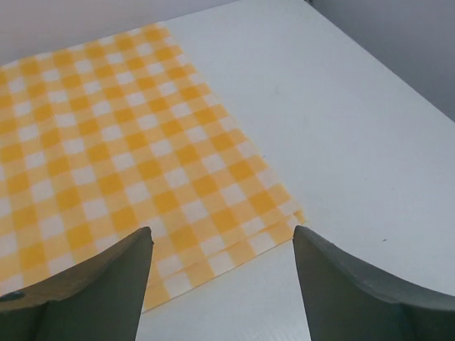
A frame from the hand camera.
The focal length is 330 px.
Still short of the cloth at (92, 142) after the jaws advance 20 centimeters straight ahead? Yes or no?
Yes

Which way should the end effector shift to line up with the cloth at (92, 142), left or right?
Left

